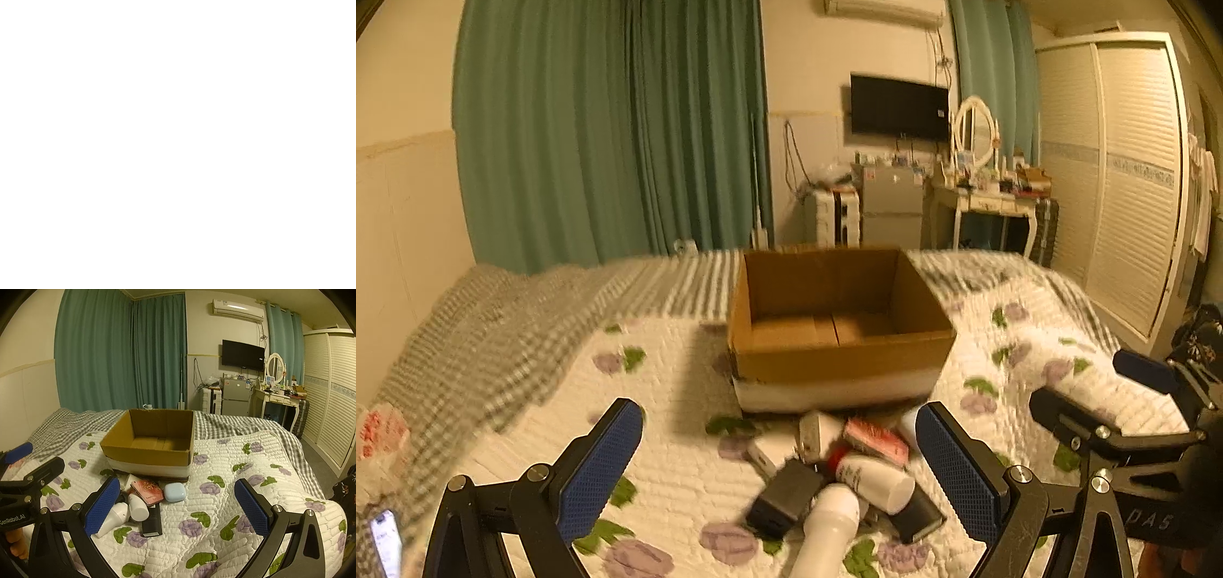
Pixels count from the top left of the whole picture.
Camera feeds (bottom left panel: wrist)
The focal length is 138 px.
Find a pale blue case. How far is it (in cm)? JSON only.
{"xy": [175, 492], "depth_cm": 28.6}
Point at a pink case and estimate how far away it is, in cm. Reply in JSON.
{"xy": [148, 491], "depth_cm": 28.1}
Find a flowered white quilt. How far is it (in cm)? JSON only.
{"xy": [233, 467], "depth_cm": 36.5}
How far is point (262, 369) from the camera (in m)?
1.727
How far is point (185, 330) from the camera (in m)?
1.720
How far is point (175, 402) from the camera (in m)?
2.366
